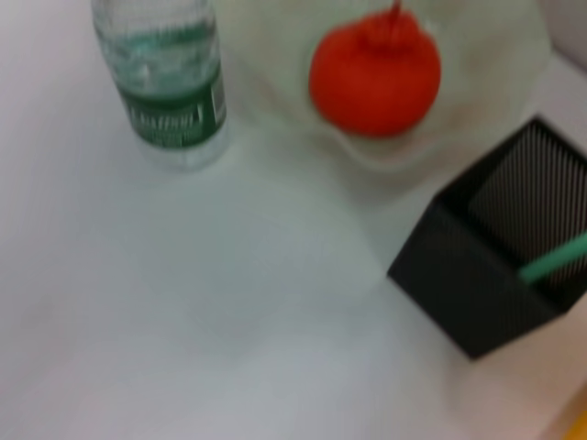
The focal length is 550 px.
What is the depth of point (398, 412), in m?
0.303
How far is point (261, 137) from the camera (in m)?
0.376
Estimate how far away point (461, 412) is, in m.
0.305
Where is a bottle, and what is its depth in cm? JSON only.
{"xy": [160, 46], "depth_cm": 26.3}
